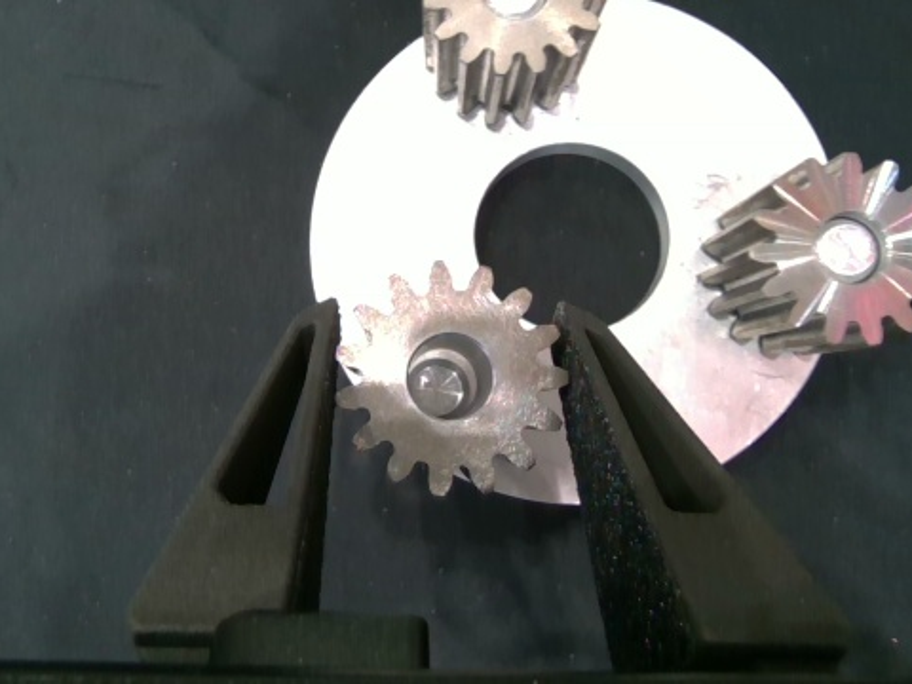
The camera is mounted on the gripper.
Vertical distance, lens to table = 173 mm.
